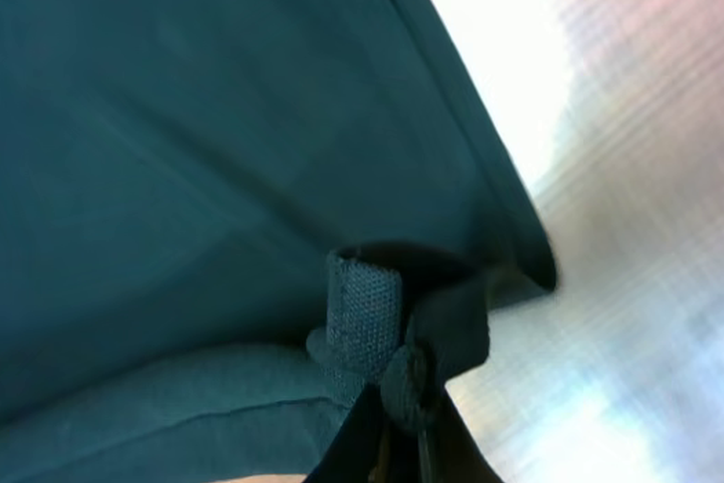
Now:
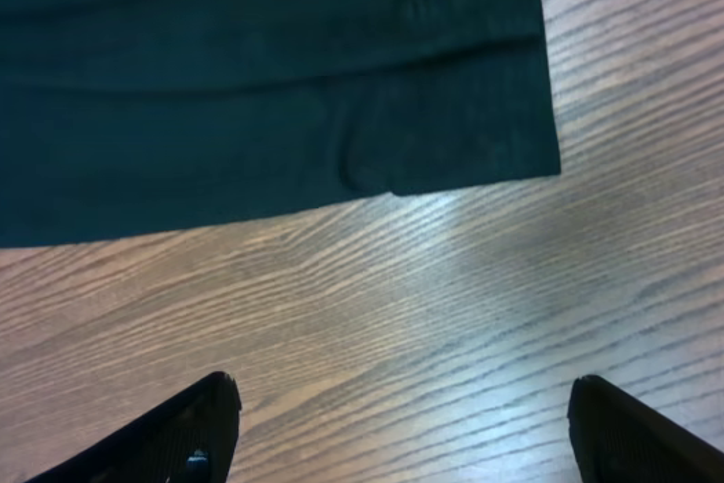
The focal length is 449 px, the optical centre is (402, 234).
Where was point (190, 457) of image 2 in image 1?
on the gripper
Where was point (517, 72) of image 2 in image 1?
[455, 130]
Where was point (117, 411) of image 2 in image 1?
out of view
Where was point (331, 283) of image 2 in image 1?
hidden
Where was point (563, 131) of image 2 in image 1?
[528, 178]
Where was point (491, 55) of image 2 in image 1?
[421, 122]
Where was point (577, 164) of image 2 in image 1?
[558, 210]
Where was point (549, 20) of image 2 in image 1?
[469, 65]
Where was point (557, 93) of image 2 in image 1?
[507, 138]
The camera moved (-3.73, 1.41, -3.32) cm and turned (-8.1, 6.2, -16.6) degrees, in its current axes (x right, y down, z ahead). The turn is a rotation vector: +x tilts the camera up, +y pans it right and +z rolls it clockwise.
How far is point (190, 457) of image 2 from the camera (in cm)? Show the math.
Same point in image 1: it moves with the camera, so can't triangulate
Depth ≈ 7.6 cm
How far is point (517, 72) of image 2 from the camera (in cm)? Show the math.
Same point in image 1: (455, 130)
Lens distortion: small
With the camera's turn undone = (455, 130) rotated by (8.1, -6.2, 16.6) degrees = (446, 76)
Parallax in x = 446 - 517 = -71 px
Pixels from centre = 446 - 402 = 44 px
Depth = (focal length * move right - pixels from centre * move ahead) / parallax = (449 * (-3.73) - 44 * (-3.32)) / (-71) = (-1674.77 - (-146.08)) / (-71) = -1528.69 / (-71) = 21.5 cm
